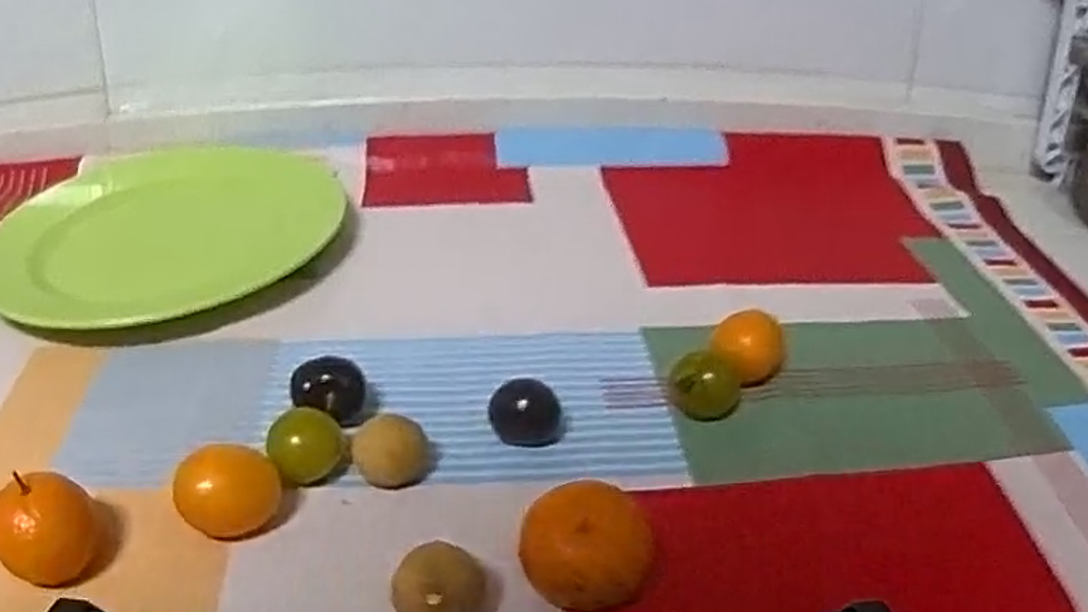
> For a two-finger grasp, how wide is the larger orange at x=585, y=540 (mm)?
41 mm
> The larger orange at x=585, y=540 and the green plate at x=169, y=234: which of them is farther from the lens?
the green plate
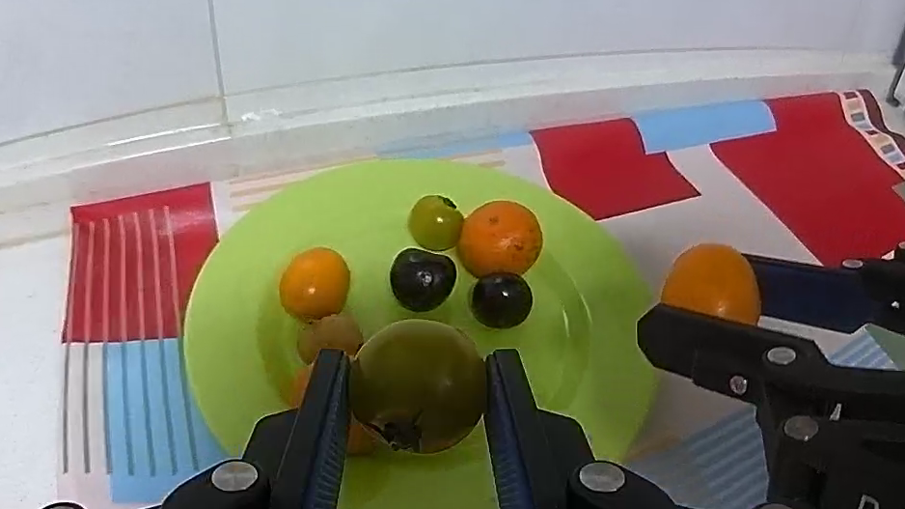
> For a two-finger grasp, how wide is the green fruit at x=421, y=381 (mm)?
26 mm
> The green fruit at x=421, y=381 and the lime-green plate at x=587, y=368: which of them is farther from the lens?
the lime-green plate
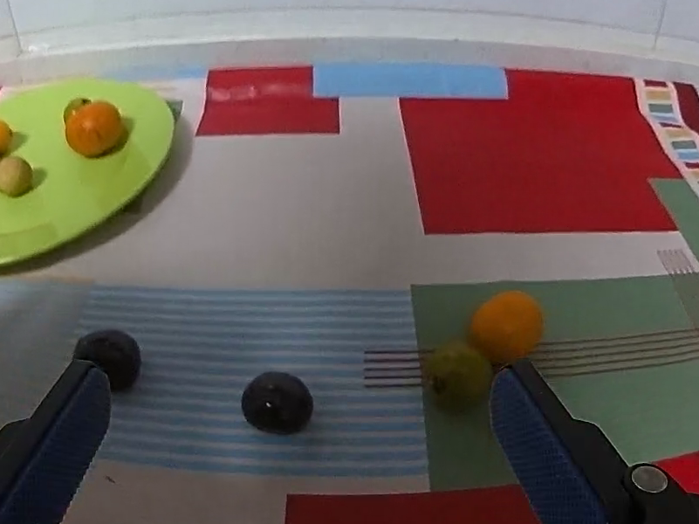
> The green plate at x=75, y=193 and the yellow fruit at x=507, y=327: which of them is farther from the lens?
the green plate
